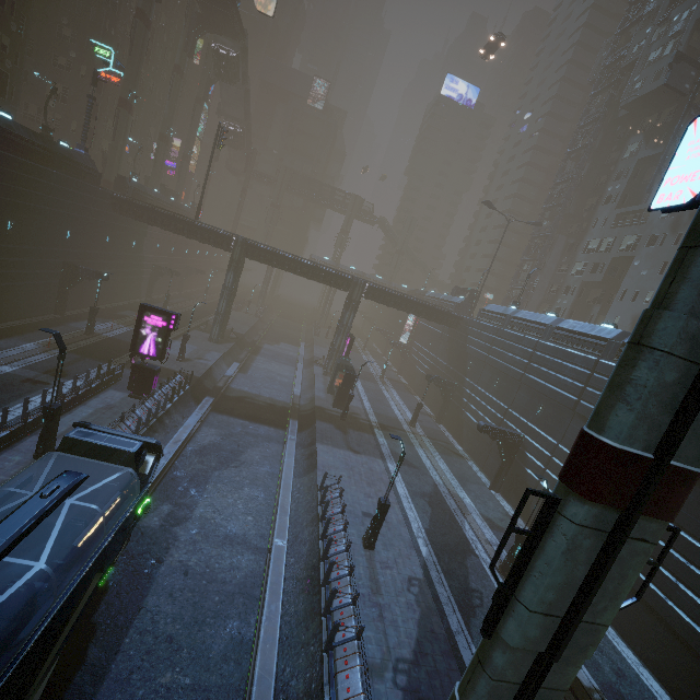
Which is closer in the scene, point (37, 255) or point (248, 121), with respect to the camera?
point (37, 255)

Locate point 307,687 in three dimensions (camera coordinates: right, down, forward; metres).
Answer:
(-1.29, 10.32, 10.70)

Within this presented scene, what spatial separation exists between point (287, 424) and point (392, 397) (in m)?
17.2

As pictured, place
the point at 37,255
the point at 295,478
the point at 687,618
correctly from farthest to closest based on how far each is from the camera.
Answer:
the point at 37,255 → the point at 295,478 → the point at 687,618

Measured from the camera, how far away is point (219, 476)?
19578 millimetres

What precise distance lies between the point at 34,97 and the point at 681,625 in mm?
68614

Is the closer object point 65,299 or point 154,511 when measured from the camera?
point 154,511

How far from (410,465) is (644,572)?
45.1ft

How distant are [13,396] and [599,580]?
83.7 ft

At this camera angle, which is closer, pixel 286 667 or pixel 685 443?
pixel 685 443

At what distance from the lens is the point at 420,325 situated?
178 ft

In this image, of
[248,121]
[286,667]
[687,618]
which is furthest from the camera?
[248,121]

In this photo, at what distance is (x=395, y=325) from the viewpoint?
68562 millimetres

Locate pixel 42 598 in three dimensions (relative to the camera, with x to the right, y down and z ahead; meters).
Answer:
(-6.85, 5.54, 7.79)

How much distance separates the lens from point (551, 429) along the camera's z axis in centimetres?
2406

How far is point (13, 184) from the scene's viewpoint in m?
24.0

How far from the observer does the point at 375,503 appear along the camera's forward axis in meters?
20.1

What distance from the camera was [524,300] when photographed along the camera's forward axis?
5106 cm

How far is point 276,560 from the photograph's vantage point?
14.5 metres

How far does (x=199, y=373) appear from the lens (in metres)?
29.7

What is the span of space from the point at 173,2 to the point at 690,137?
74394 mm

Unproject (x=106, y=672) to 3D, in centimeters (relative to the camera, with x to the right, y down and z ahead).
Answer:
(-689, 912, 991)

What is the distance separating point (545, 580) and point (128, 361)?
29675 millimetres
